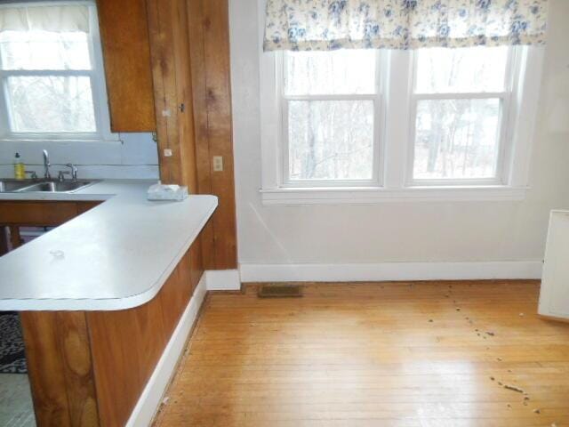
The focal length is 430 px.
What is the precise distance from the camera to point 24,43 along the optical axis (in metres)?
3.31

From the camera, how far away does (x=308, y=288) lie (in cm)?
339

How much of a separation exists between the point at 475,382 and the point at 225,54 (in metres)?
2.55

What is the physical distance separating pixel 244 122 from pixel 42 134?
1670 mm

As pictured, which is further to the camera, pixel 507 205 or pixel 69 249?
pixel 507 205

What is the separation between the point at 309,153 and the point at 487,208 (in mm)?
1463

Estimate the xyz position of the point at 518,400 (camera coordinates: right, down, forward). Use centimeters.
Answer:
(116, 93, 212)

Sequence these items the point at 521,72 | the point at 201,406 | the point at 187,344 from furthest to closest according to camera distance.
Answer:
the point at 521,72 > the point at 187,344 > the point at 201,406

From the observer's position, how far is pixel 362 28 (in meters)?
2.95

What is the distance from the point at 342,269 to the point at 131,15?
233 centimetres

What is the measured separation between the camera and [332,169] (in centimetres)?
334

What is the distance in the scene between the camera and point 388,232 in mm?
3408

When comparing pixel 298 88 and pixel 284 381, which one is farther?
pixel 298 88

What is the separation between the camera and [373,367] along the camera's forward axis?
2.39 metres

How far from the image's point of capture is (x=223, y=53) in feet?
9.75

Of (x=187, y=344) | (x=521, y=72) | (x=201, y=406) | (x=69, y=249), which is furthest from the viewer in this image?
(x=521, y=72)

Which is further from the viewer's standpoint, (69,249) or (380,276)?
(380,276)

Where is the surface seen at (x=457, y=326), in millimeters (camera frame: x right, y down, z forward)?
(1137, 739, 2812)

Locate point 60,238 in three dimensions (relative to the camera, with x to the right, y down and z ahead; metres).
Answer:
(-0.91, 0.10, 1.74)

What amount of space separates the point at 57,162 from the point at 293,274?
2.07 metres

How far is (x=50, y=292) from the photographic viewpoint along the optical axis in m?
1.25

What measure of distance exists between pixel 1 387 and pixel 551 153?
3896 millimetres

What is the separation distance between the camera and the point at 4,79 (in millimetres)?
3375
